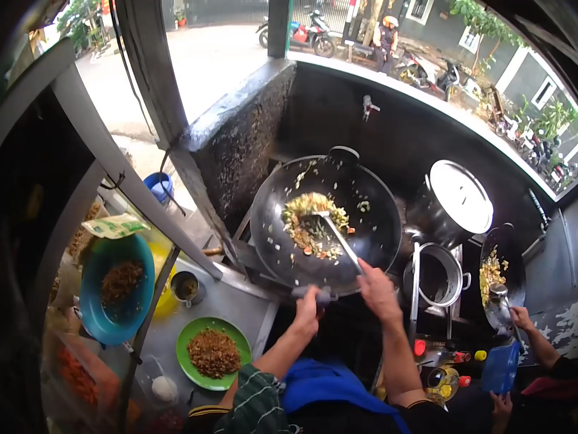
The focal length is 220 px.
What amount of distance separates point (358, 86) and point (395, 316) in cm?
75.6

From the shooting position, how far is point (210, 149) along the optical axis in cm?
48.7

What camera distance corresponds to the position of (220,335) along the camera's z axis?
566 mm

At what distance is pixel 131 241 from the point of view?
348mm

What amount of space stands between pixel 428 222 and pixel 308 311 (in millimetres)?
600

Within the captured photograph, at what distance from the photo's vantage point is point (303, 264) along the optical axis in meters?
0.676

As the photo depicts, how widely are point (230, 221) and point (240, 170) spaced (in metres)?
0.182

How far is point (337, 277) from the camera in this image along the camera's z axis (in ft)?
2.137

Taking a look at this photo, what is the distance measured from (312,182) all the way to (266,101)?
33.1 cm

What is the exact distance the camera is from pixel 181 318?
22.96 inches

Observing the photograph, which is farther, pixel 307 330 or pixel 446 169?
pixel 446 169

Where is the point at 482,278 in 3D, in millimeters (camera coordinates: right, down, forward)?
(881, 272, 698)

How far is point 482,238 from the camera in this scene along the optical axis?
73.0cm

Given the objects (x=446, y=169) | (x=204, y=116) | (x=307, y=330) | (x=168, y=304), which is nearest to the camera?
(x=307, y=330)

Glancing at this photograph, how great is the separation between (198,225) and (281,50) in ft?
4.461

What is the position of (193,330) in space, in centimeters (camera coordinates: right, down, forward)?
(-29.7, 34.0, 56.7)

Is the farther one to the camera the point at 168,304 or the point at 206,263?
the point at 168,304

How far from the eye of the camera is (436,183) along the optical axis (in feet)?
2.119

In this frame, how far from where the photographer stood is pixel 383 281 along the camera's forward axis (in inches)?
17.60

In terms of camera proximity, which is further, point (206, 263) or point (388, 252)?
point (388, 252)

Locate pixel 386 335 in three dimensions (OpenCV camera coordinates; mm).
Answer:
(200, 245, 381)

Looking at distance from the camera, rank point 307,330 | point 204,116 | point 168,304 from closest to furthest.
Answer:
point 307,330 < point 204,116 < point 168,304

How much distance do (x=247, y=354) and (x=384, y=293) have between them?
420mm
